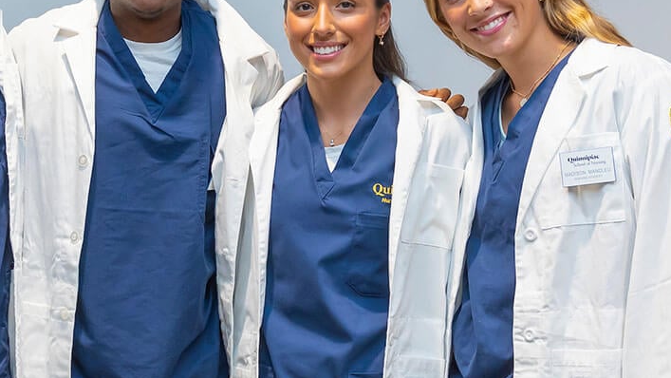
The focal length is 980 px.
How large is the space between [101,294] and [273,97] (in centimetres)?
53

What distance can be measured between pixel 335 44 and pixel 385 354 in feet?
1.82

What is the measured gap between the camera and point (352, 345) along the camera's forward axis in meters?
1.71

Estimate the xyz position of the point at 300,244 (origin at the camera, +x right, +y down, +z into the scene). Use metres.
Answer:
(-0.06, 0.10, 1.74)

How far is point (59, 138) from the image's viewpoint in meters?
1.75

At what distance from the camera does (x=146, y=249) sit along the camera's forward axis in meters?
1.75

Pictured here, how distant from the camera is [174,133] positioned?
5.87 feet

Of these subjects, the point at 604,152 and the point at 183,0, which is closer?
the point at 604,152

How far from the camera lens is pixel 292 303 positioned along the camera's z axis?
174cm

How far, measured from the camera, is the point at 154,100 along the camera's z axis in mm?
1822

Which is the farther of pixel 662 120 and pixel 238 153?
pixel 238 153

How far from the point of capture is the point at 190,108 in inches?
72.4

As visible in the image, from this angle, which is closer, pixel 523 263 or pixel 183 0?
pixel 523 263

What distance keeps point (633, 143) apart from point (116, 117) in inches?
34.7

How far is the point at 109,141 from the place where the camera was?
176 centimetres

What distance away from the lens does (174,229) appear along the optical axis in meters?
1.77

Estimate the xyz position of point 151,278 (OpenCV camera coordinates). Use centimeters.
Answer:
(-33, 16, 174)

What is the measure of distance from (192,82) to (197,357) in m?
0.52

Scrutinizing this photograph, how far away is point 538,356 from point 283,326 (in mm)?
438

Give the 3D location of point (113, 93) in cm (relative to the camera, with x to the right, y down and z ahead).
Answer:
(-41, -18, 179)

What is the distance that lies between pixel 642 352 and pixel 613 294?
9 centimetres
